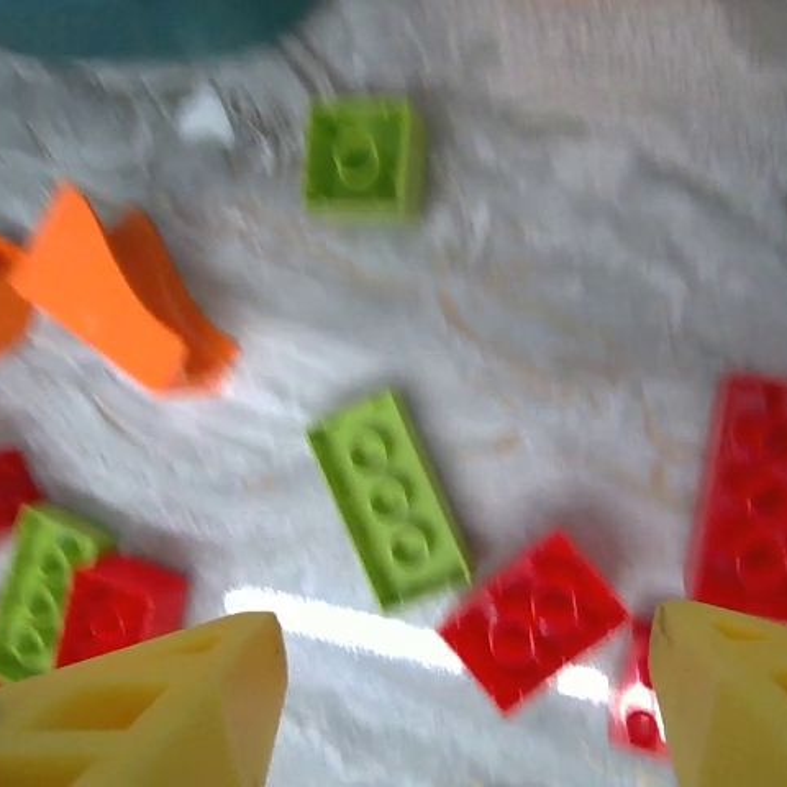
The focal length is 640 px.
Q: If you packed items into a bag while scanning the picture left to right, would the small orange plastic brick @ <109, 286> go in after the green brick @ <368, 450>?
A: no
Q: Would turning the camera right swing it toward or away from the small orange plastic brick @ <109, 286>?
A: away from
